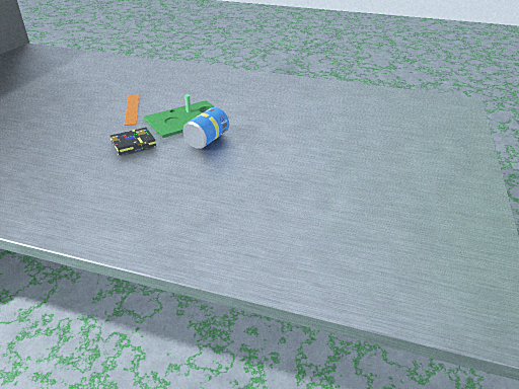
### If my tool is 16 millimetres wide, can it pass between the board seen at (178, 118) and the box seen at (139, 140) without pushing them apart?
Yes

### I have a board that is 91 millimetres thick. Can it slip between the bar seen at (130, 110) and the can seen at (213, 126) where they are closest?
Yes

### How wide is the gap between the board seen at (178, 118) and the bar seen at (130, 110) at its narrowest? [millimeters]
19

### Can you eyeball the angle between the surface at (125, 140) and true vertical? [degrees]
89

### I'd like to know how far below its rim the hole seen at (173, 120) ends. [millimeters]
4

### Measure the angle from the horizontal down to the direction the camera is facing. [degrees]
36

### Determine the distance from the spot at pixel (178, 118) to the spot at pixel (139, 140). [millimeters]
175

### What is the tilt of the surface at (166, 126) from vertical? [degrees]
85

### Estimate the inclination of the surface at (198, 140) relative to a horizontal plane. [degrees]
90

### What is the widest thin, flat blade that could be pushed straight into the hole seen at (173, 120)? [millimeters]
48

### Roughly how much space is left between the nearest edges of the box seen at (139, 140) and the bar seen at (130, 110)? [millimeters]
68

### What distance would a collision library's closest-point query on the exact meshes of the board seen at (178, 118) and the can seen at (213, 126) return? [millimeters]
27

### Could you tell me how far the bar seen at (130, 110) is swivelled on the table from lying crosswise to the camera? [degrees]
79

